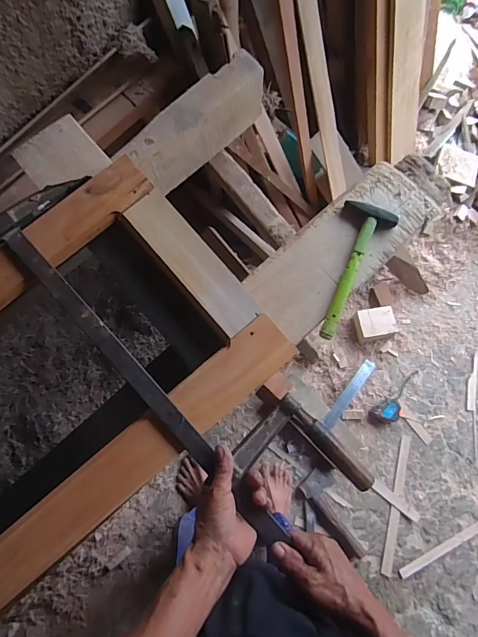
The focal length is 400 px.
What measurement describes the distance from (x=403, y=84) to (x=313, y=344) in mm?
785

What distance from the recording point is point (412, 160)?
75.0 cm

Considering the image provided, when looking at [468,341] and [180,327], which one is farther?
[468,341]

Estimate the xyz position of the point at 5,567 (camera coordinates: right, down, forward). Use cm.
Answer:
(-29.9, 32.0, 50.1)

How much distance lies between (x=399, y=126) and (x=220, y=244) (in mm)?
749

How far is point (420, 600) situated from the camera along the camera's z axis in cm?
115.3

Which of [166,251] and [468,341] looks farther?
[468,341]

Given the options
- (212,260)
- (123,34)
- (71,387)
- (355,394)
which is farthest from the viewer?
(355,394)

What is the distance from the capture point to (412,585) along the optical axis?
3.796 ft

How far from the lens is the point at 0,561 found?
500mm

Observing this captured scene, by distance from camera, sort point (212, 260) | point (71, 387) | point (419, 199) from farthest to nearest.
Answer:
point (71, 387) > point (419, 199) > point (212, 260)

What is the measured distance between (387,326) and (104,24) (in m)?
1.082

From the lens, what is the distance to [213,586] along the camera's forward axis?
17.01 inches

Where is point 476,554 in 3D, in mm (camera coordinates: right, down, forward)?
(710, 709, 1168)

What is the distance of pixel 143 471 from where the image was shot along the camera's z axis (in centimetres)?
52.9

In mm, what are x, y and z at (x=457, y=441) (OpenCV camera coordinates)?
(695, 393, 1250)

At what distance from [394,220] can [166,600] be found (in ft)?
2.010

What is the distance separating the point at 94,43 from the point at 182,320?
2.201 feet

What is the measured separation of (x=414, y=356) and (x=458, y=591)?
2.317ft

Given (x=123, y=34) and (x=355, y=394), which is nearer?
(x=123, y=34)

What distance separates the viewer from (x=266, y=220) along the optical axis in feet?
2.635

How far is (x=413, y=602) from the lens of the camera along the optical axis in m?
1.149

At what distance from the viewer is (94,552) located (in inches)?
45.49
